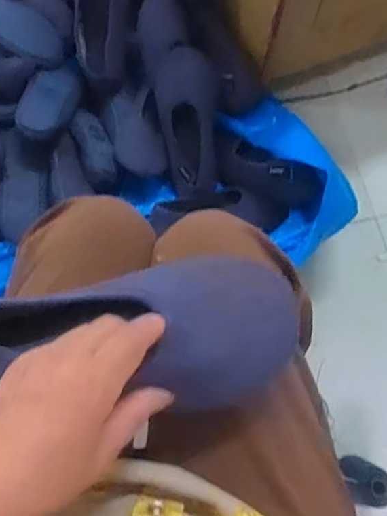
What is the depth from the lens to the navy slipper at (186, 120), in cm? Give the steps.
Edge pixels: (185, 46), (185, 196)
Real span parallel to the image plane ≈ 25.5 cm
Span in the image = 196 - 46 = 150 px
Focal length ≈ 520 px
Depth = focal length × real span / span in the image = 520 × 25.5 / 150 = 88.4 cm
